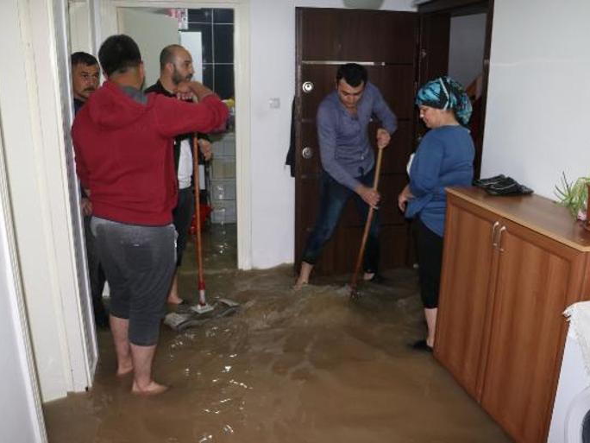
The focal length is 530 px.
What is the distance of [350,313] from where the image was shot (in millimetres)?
3339

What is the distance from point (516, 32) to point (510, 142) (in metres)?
0.55

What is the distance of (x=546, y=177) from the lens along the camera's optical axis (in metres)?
2.49

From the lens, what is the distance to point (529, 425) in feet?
6.62

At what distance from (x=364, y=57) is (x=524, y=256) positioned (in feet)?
7.01

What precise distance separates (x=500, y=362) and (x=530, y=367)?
0.20m

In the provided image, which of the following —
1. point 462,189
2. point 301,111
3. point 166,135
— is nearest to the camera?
point 166,135

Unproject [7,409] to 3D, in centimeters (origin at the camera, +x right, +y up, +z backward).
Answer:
(-88, -58, -165)

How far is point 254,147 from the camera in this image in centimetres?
381

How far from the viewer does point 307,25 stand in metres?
3.52

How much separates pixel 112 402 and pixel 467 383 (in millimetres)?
1634

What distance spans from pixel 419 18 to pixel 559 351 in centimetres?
264

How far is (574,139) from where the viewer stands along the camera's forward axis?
7.56 feet

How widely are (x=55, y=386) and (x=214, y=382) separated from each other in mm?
719

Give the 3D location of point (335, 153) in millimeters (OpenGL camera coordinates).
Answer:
(262, 444, -3475)

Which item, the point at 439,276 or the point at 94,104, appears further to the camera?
the point at 439,276

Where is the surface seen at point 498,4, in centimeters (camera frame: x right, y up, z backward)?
(108, 115, -282)

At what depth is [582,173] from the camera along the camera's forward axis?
2.26 m

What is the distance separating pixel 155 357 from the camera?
9.33 feet

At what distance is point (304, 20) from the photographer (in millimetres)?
3511

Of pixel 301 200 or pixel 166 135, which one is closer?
pixel 166 135

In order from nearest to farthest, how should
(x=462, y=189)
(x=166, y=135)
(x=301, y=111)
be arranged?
1. (x=166, y=135)
2. (x=462, y=189)
3. (x=301, y=111)

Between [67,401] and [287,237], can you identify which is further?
[287,237]
